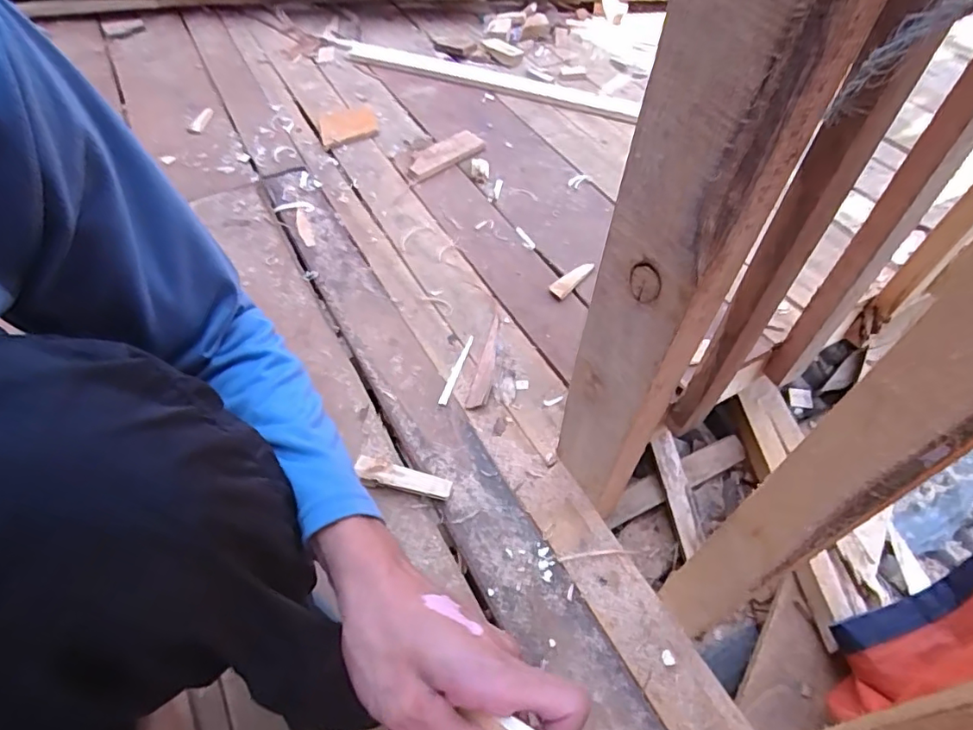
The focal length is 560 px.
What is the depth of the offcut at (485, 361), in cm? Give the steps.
Edge pixels: (499, 317), (468, 410)
True span ≈ 13.9 cm
Apparent span = √((499 - 468)² + (410 - 317)²) = 98 px
Depth = focal length · true span / apparent span = 560 · 13.9 / 98 = 79.4 cm
